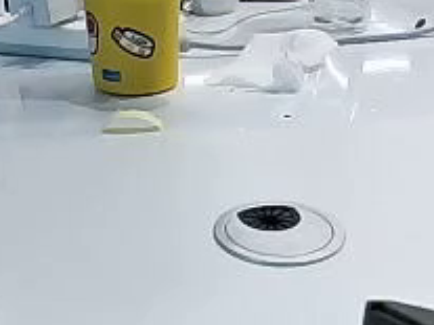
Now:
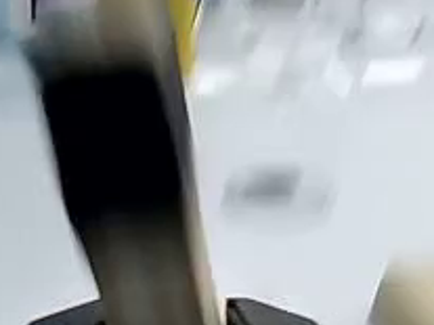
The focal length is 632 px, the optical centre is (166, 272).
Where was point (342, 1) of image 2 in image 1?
out of view
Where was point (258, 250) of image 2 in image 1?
[262, 304]
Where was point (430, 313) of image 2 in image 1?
out of view
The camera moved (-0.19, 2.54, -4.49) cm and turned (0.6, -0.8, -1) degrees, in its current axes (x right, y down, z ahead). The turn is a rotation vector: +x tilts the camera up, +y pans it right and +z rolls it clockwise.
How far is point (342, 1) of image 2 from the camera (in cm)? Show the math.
Same point in image 1: out of view, so can't triangulate
Depth ≈ 66.9 cm
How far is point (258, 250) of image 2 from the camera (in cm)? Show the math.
Same point in image 1: (262, 304)
Lens distortion: small
Without the rotation = (262, 304) rotated by (-0.6, 0.8, 1) degrees = (270, 312)
Disparity in y = 312 − 250 = 62 px
Pixels from centre = 312 − 272 = 40 px
Depth = (focal length × move down − pixels from centre × move ahead) / disparity = (632 × 2.54 − 40 × (-4.49)) / 62 = (1605.28 − (-179.6)) / 62 = 1784.88 / 62 = 28.8 cm
